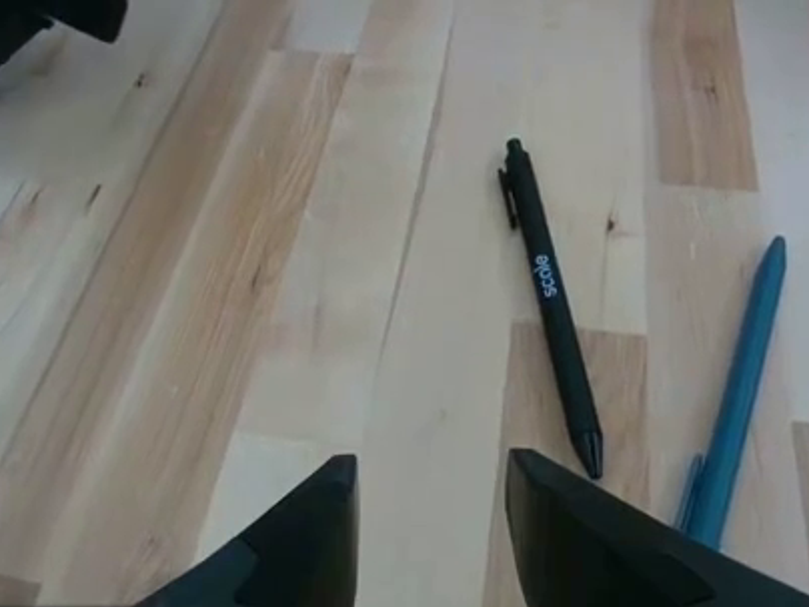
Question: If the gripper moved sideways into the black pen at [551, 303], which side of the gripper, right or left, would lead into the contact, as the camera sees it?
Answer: Right

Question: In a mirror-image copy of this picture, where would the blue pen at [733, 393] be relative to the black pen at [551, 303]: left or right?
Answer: Left

